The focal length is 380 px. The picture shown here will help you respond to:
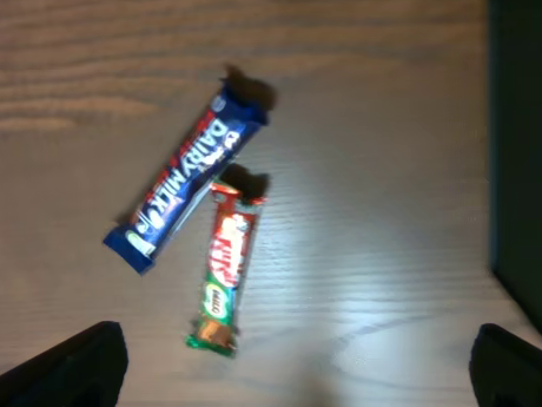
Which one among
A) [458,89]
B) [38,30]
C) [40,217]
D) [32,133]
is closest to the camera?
[458,89]

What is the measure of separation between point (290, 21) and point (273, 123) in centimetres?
6.0

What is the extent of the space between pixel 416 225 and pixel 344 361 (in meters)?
0.130

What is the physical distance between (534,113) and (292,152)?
0.449ft

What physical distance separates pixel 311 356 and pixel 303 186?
0.145m

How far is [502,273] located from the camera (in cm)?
24.6

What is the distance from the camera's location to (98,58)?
0.819 ft

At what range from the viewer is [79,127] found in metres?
0.268

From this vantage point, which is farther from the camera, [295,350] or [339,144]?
[295,350]

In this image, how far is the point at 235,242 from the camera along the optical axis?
0.845 feet

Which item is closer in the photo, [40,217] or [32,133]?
[32,133]

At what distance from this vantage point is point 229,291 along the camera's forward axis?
0.273m

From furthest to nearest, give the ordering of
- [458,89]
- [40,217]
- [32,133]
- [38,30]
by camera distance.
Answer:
[40,217], [32,133], [38,30], [458,89]

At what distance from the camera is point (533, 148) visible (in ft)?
0.607

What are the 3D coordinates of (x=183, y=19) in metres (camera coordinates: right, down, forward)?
(-0.052, -0.111, 0.234)

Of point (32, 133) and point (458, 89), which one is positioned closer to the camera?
point (458, 89)

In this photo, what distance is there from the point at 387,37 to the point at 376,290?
173mm

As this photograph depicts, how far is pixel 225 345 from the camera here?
292 millimetres

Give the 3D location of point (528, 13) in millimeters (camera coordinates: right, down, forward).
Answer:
(123, -91, 175)

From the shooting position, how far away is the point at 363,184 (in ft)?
0.832

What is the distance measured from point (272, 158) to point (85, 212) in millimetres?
147

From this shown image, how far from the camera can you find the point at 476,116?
228 mm

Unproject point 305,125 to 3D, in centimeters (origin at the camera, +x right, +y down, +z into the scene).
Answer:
(2.3, -5.0, 24.6)
